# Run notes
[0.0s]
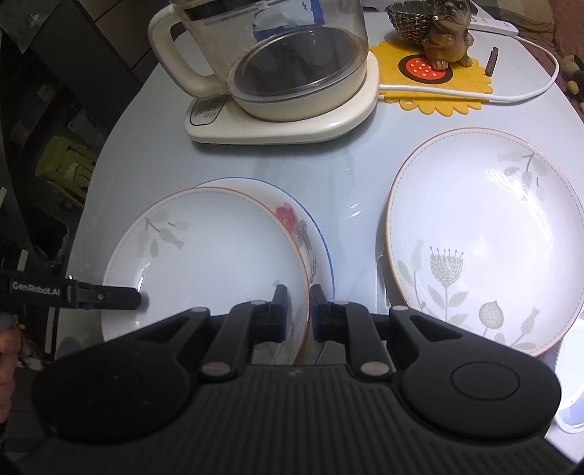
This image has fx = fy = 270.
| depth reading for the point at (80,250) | 12.9 inches. |
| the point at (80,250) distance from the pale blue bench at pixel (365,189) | 16.6 inches. |
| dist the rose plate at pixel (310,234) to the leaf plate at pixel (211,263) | 3.1 inches. |
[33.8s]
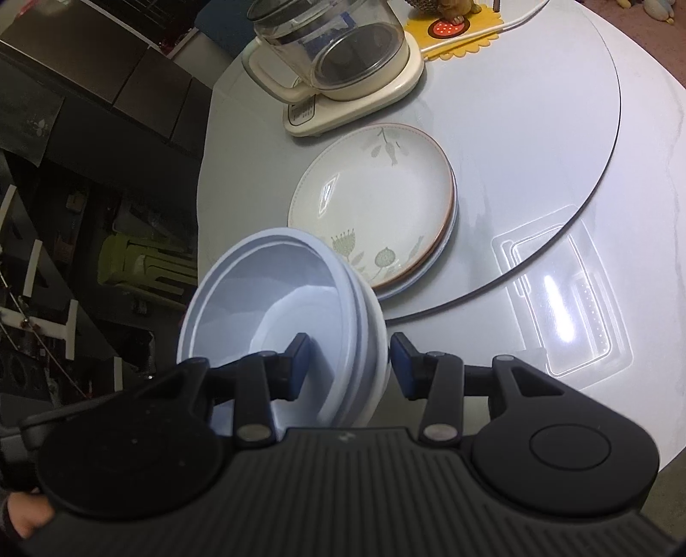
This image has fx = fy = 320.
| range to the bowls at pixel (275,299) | 6.7 inches. |
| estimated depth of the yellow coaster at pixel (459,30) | 14.3 inches. |
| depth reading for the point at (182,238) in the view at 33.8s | 75.8 inches. |
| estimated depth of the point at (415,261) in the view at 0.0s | 7.3 inches. |
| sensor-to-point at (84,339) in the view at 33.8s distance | 42.9 inches. |
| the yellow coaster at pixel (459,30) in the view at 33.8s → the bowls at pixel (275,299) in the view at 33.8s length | 18.5 inches. |
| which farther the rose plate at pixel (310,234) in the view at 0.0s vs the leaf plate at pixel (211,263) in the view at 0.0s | The leaf plate. |
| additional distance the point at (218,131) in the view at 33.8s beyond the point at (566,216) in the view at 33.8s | 16.6 inches. |
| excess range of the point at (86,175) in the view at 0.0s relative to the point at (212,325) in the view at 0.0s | 42.4 inches. |
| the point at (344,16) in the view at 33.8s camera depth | 10.4 inches. |
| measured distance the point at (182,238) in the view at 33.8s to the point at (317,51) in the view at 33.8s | 76.5 inches. |
